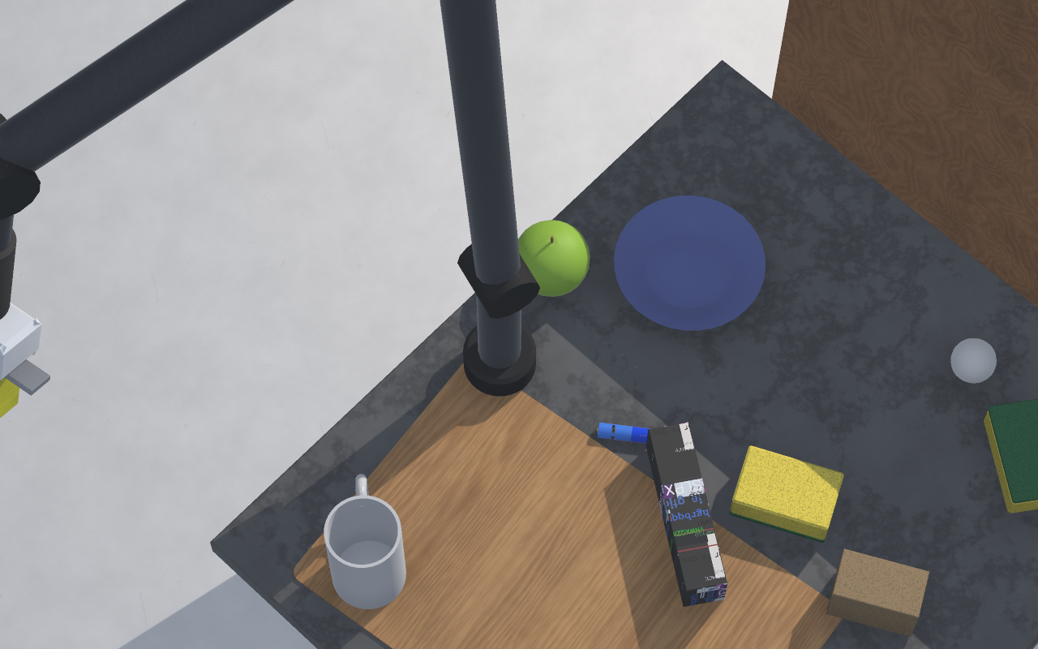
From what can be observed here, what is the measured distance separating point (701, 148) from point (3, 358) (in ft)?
2.93

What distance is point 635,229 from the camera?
2.50m

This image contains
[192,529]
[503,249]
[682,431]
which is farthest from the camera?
[192,529]

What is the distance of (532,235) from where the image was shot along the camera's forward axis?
8.021 ft

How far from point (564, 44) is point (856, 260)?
0.93 meters

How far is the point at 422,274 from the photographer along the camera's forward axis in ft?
10.49

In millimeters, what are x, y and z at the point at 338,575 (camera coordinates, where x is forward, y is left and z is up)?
(2293, 161, -224)

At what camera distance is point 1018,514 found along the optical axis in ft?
7.84

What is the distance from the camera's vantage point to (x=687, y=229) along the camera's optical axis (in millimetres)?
2513

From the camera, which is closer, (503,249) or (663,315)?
(503,249)

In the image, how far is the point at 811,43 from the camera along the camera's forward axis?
2.71 m

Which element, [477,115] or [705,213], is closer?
[477,115]

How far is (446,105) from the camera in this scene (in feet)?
10.84

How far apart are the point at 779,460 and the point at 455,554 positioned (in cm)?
31.2

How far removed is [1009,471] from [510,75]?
1.15 metres

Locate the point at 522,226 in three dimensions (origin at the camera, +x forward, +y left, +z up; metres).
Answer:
(3.228, -0.005, 0.123)

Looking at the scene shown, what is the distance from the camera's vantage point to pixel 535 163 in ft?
10.72
